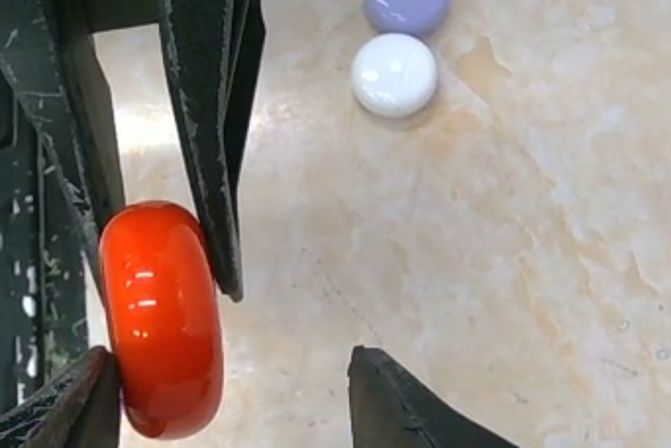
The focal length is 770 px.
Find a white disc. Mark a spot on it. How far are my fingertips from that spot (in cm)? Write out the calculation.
Where the fingertips would meet: at (241, 360), depth ~ 14.9 cm
White disc: at (393, 67), depth ~ 43.0 cm
Ahead = object depth - fingertip depth = 43.0 - 14.9 = 28.1 cm
Right of the fingertips ~ 7.8 cm
Down from the fingertips ~ -12.5 cm
Total distance = sqrt(ahead**2 + right**2 + down**2) = sqrt(28.1**2 + 7.8**2 + (-12.5)**2) = 31.7 cm
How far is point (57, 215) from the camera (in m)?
0.455
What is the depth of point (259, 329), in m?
0.425
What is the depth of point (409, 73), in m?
0.429
